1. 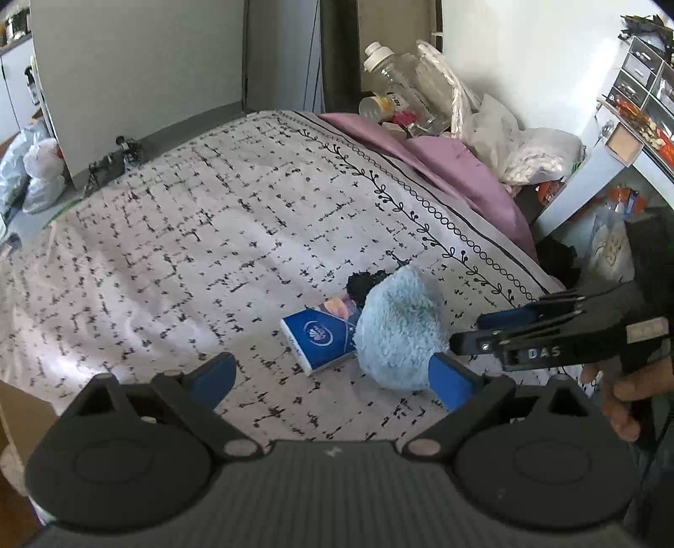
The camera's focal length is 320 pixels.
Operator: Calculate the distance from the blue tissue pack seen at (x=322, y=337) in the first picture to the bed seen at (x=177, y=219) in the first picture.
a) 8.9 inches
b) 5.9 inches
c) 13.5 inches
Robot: a
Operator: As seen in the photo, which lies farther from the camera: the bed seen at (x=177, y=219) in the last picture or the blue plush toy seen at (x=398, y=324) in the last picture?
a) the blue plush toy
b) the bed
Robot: b
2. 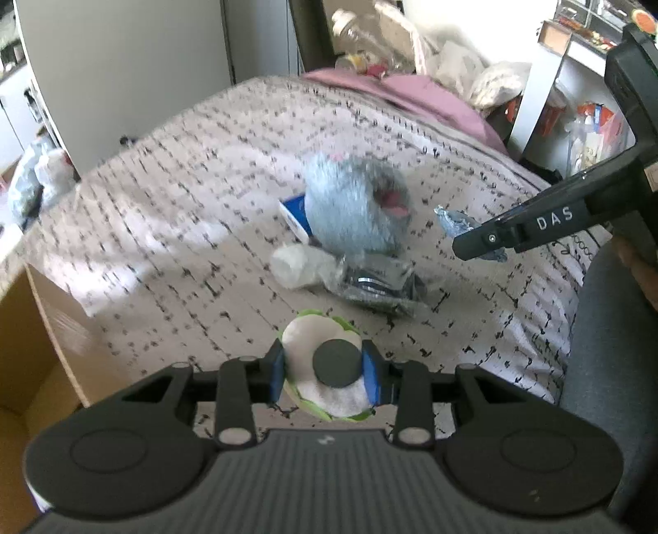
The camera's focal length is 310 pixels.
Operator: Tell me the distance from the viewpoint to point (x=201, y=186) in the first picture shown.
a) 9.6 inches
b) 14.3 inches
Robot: b
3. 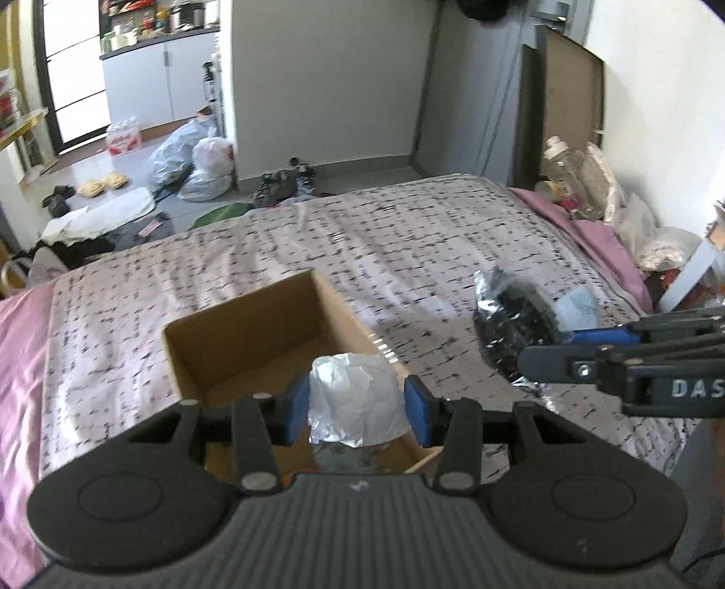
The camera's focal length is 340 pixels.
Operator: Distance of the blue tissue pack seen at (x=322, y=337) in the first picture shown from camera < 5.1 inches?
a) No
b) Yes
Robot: a
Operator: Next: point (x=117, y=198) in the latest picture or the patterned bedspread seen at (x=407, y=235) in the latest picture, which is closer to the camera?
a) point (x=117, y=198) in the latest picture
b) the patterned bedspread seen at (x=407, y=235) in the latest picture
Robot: b
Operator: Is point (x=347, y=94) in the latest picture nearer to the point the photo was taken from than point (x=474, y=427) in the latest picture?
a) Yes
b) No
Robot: b
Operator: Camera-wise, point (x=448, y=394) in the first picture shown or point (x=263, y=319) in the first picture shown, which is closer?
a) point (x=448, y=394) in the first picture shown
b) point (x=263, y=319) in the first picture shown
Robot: a
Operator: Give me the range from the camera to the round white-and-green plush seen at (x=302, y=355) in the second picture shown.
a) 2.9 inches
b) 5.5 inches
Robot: b
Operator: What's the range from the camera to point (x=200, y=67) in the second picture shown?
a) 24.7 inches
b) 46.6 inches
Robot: b
